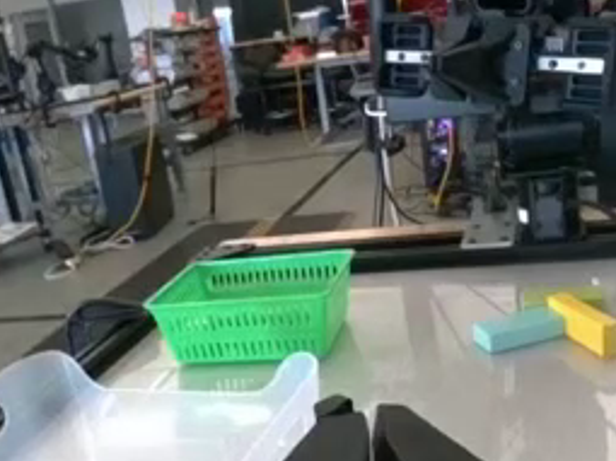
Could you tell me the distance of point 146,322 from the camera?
2.426 feet

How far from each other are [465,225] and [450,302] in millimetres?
168

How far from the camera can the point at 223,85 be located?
544.4 centimetres

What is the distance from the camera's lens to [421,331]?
62.6cm

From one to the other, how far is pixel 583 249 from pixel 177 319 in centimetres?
37.8

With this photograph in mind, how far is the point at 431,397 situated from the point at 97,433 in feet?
0.72

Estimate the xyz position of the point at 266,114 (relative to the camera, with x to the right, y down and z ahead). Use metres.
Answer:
(-0.288, -0.798, 5.550)

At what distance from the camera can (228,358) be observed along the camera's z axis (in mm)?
633

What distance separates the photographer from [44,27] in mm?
5375

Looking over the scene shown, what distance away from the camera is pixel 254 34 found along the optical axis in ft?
17.98

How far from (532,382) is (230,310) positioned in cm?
23.5

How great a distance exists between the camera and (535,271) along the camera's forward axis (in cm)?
71.2

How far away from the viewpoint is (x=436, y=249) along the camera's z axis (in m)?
0.78

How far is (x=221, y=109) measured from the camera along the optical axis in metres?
5.48

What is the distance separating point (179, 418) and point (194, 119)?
16.803 ft

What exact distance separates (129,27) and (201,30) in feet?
1.67

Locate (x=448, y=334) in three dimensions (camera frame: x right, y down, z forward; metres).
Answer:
(0.110, 0.082, 0.612)

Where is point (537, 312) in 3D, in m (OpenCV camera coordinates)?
(0.172, 0.062, 0.583)
